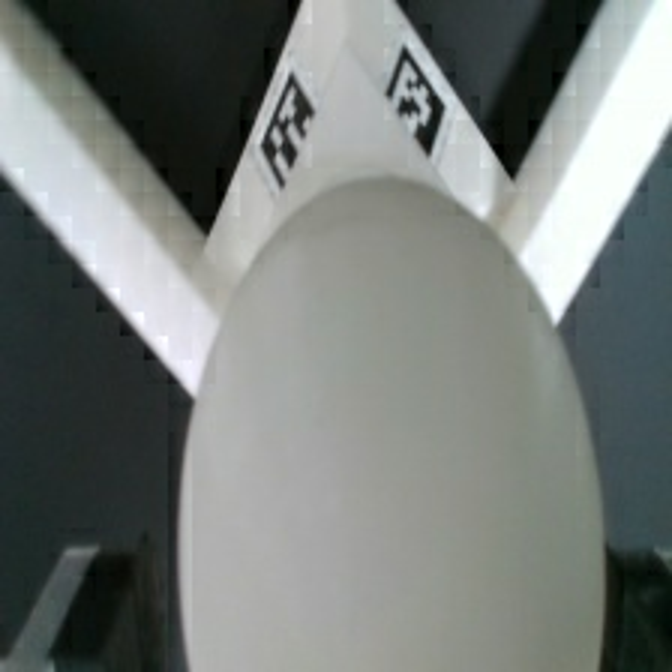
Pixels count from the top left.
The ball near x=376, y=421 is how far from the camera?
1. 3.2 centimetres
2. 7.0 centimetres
2.
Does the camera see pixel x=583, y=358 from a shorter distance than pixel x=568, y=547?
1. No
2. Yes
1.
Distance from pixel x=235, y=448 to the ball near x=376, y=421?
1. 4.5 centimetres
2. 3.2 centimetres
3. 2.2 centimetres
3.
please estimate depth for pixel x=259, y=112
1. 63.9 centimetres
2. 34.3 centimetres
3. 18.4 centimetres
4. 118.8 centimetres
3.
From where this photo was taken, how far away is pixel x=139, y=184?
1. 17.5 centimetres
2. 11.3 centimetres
1.
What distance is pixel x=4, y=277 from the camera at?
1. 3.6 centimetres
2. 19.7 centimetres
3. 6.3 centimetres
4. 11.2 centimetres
2.
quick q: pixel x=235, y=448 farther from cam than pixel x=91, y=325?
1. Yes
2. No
2.
